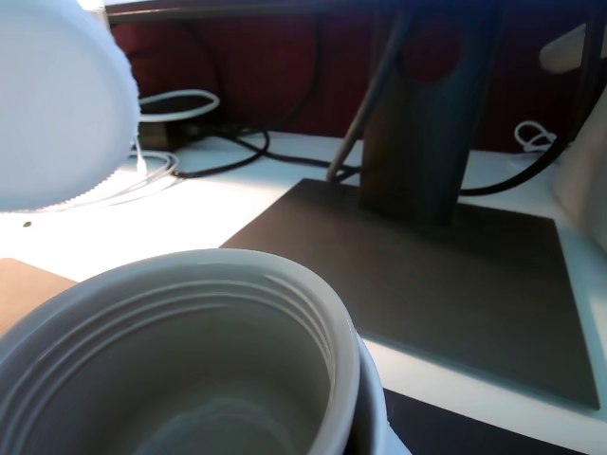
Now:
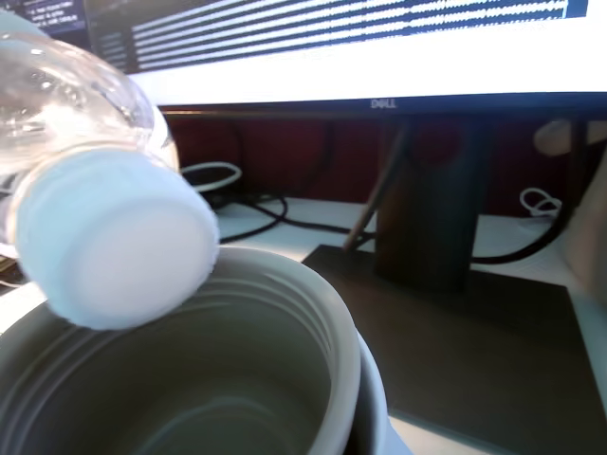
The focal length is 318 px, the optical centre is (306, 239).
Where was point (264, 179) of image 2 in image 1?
[244, 110]
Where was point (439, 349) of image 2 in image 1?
[422, 279]
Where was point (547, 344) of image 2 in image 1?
[531, 274]
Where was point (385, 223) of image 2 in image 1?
[372, 149]
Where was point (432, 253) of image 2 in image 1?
[421, 183]
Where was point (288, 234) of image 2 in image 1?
[270, 168]
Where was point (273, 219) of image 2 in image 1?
[254, 153]
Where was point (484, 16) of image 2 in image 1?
out of view
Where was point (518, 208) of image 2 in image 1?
[511, 143]
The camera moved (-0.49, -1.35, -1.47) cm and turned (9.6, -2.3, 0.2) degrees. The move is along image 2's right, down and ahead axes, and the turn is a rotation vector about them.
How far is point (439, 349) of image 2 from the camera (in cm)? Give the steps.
Same point in image 1: (422, 279)
Lens distortion: small
With the camera's turn undone = (422, 279) rotated by (-9.6, 2.3, -0.2) degrees = (442, 335)
Parallax in y = 335 − 349 = -14 px
Pixels from centre = 335 − 239 = 96 px
Depth = (focal length × move down − pixels from centre × move ahead) ÷ parallax = (318 × (-1.35) − 96 × (-1.47)) ÷ (-14) = (-429.3 − (-141.12)) ÷ (-14) = -288.18 ÷ (-14) = 20.6 cm
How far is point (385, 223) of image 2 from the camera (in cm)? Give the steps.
Same point in image 1: (372, 149)
Lens distortion: small
With the camera's turn undone = (372, 149) rotated by (-9.6, 2.3, -0.2) degrees = (383, 204)
Parallax in y = 204 − 223 = -19 px
Pixels from centre = 204 − 239 = -35 px
Depth = (focal length × move down − pixels from centre × move ahead) ÷ parallax = (318 × (-1.35) − (-35) × (-1.47)) ÷ (-19) = (-429.3 − 51.45) ÷ (-19) = -480.75 ÷ (-19) = 25.3 cm
